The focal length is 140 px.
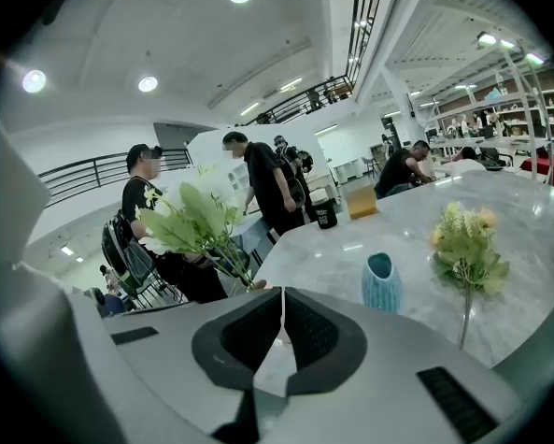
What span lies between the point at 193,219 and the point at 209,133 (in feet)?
16.017

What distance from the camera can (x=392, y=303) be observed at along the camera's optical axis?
0.130 metres

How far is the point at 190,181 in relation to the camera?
124mm

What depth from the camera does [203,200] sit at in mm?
135

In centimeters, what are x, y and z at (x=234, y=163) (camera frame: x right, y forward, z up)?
(-117.8, 367.4, 163.2)

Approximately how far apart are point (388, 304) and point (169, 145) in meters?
5.994

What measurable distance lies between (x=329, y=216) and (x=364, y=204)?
15.9 centimetres

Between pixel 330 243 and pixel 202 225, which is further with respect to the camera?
pixel 330 243

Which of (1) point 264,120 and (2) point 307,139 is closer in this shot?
(2) point 307,139

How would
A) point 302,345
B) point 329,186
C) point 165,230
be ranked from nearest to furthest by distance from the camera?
point 302,345 → point 165,230 → point 329,186

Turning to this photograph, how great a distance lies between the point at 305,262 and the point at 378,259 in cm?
28.6

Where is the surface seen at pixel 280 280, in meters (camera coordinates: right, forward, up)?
(0.010, 0.388, -0.169)

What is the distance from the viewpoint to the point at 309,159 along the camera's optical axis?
325.7 cm

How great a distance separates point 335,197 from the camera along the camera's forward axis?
3.151 meters

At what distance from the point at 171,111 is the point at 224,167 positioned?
3198 mm

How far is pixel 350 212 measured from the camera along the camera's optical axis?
0.551 meters

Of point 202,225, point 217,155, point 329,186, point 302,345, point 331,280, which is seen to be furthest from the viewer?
point 217,155

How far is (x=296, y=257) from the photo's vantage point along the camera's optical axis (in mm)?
466

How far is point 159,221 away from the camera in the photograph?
11.7 centimetres

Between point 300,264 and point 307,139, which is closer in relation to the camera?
point 300,264

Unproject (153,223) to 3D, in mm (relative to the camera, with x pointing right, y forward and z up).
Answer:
(-120, 113, -2)

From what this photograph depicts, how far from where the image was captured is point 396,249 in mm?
281

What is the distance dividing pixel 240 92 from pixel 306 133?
12.683ft
